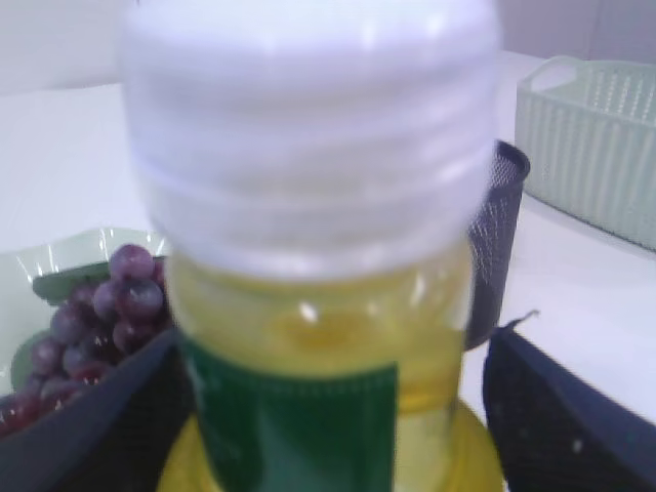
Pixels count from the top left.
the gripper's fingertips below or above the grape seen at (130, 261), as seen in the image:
below
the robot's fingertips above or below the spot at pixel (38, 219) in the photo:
below
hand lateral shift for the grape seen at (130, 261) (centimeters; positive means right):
-8.9
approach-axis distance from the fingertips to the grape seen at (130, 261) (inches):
3.9
